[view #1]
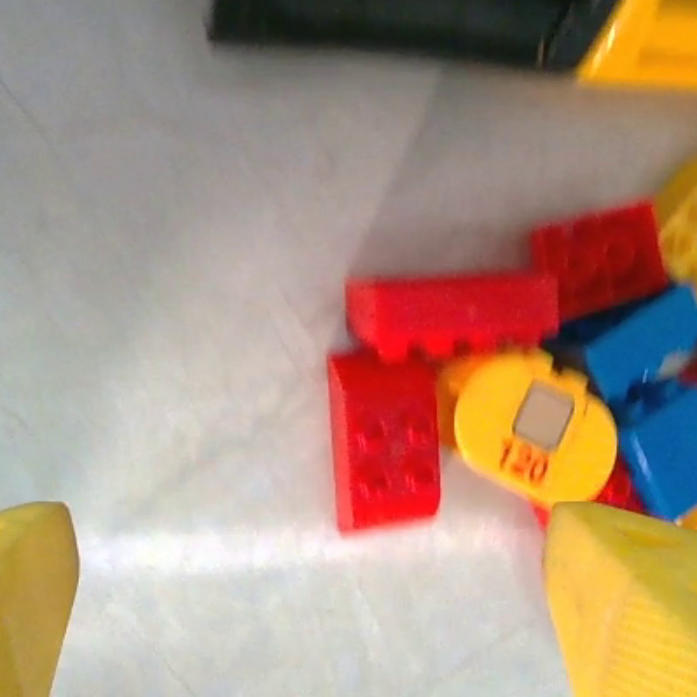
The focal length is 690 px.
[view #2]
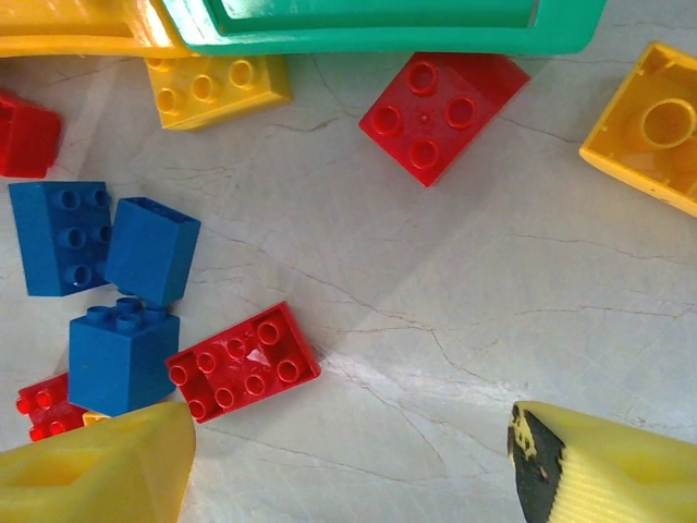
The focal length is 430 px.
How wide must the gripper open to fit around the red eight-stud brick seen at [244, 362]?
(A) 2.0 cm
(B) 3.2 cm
B

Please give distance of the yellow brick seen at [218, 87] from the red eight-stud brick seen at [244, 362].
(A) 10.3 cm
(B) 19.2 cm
A

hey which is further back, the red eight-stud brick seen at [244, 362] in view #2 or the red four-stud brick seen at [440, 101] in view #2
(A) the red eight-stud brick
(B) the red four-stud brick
A

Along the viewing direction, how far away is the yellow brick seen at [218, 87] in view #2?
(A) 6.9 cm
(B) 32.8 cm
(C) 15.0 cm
C

